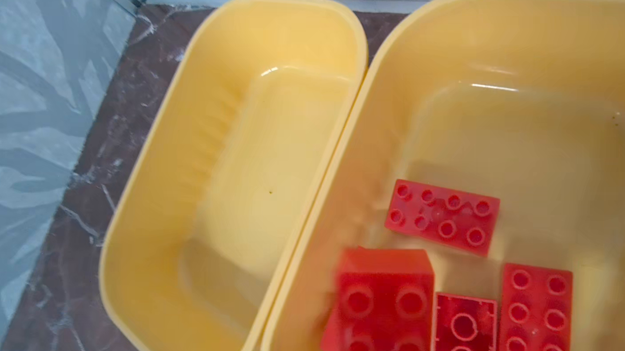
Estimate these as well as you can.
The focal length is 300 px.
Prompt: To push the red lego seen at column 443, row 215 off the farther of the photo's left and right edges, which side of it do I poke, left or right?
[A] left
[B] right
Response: [B]

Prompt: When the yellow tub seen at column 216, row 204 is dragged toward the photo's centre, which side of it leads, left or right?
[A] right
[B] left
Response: [A]

